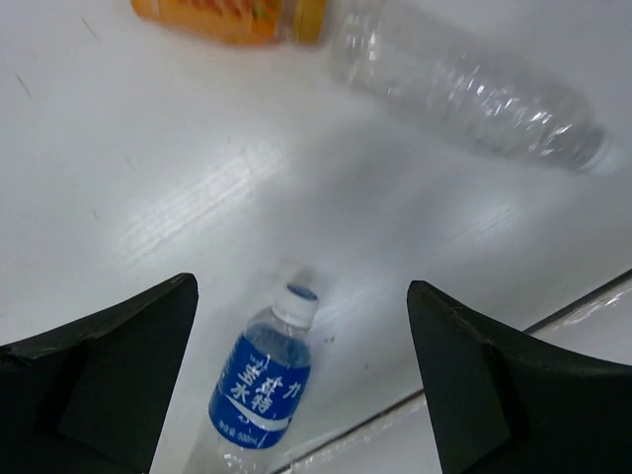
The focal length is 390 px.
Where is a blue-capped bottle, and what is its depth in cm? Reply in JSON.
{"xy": [262, 382], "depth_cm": 26.9}
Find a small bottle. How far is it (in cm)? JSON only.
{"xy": [486, 101], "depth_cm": 29.8}
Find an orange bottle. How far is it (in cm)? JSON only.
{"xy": [233, 22], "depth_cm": 23.4}
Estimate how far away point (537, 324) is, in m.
0.334
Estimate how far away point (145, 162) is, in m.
0.295
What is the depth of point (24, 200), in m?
0.296
